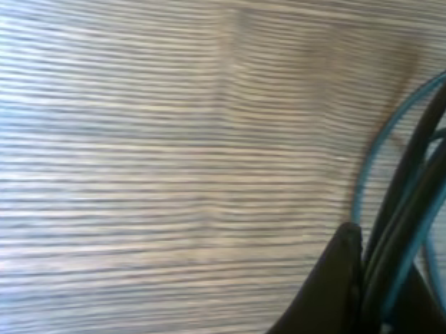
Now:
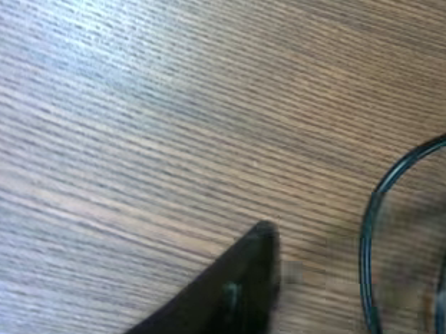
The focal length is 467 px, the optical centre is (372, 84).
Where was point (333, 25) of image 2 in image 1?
out of view
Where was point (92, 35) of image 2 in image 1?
out of view
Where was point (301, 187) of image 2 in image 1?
[64, 169]
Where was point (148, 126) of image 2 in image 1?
out of view
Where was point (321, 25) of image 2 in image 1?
out of view
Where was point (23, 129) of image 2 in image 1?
out of view
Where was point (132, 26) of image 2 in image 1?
out of view
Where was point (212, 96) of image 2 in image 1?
out of view
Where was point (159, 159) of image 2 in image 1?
out of view
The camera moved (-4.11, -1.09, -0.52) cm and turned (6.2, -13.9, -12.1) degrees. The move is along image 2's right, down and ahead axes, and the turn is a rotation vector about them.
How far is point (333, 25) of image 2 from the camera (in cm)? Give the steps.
Match in image 1: out of view, so can't triangulate
Estimated depth ≈ 17.6 cm
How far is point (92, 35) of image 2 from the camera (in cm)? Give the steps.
Match in image 1: out of view, so can't triangulate
Estimated depth ≈ 16.4 cm
